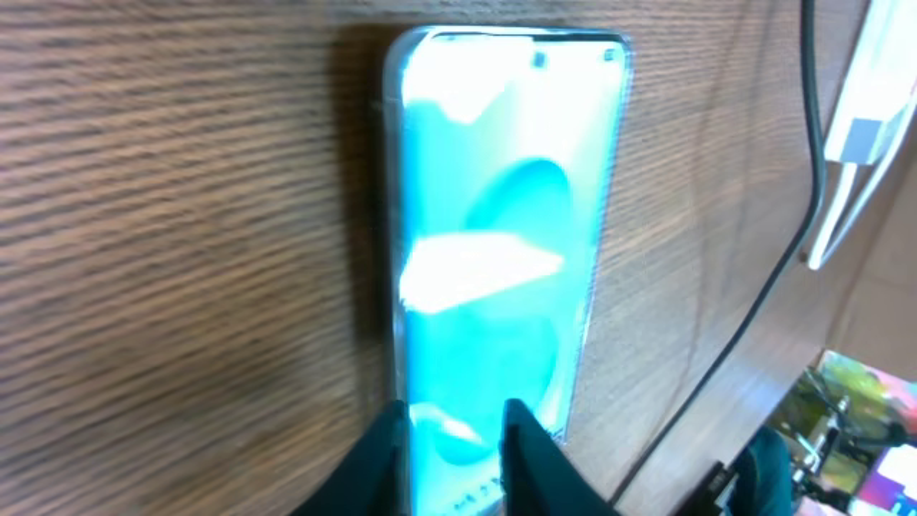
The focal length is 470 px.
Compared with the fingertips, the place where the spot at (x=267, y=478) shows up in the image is lower.
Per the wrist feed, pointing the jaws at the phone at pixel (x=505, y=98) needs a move up.
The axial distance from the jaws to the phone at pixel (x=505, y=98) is 1in.
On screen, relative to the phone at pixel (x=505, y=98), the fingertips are lower.
